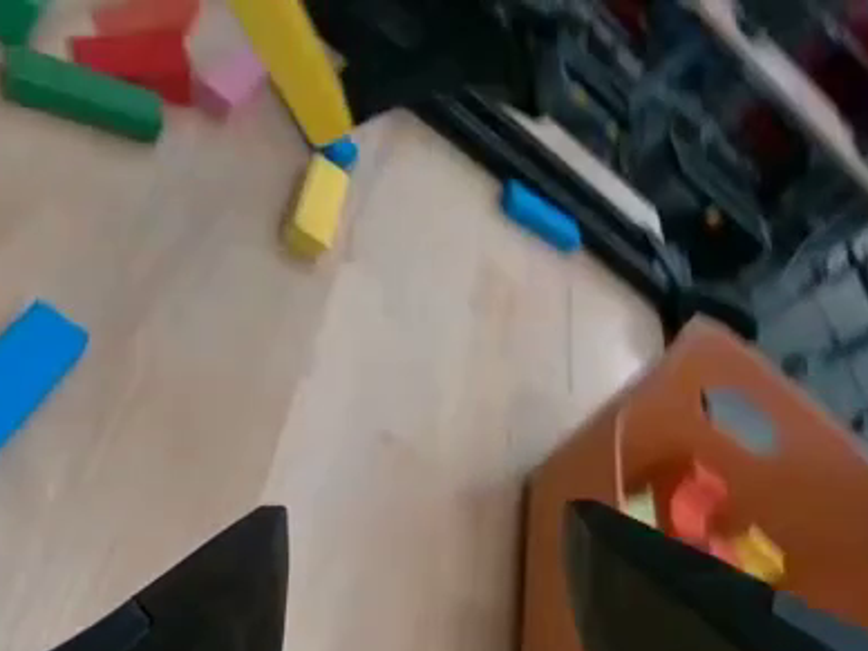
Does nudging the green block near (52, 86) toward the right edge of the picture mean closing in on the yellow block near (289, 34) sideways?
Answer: yes
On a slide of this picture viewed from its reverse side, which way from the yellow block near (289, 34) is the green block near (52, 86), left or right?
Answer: right
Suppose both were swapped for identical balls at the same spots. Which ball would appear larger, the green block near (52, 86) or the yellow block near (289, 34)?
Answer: the yellow block
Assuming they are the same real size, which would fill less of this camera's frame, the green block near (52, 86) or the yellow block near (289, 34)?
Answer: the green block
